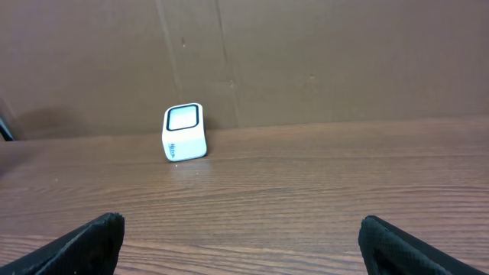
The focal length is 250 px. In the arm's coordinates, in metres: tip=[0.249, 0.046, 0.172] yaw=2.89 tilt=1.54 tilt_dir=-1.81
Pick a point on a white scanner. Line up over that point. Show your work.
White scanner: at (185, 131)
Spot straight below the gripper: below the picture
Offset right in the picture ≈ -0.140 m
Offset up in the picture ≈ 0.387 m
Picture right, in the arm's axes = (cos(yaw), sin(yaw)) = (cos(2.89), sin(2.89)) = (-0.969, 0.249)
Picture up, in the arm's axes = (-sin(yaw), cos(yaw)) = (-0.249, -0.969)
Move = offset right * picture right + offset up * picture up = -0.140 * (-0.969, 0.249) + 0.387 * (-0.249, -0.969) = (0.039, -0.410) m
Target = tip + move = (0.249, 0.046) + (0.039, -0.410) = (0.288, -0.364) m
Distance to move = sqrt(0.039^2 + (-0.410)^2) = 0.412 m
Lined up before the move (within 0.02 m)? 0.412 >= 0.02, so no
